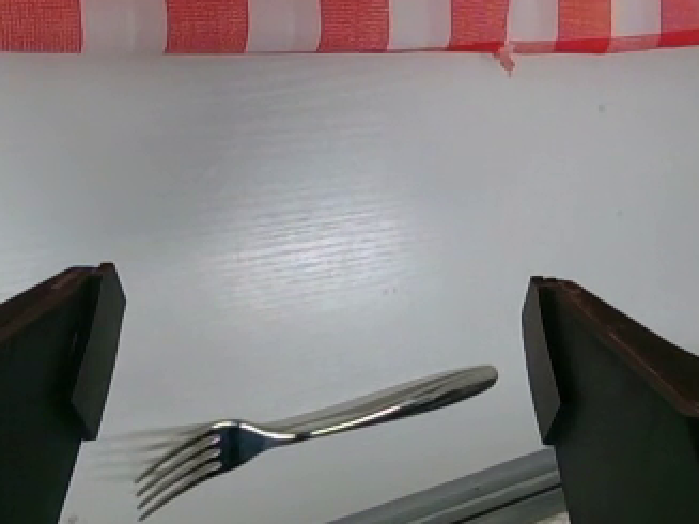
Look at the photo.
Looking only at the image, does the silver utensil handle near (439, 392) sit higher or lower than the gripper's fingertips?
Lower.
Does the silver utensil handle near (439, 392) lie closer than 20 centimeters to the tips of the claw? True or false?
False.
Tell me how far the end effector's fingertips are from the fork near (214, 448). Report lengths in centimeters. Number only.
24.9
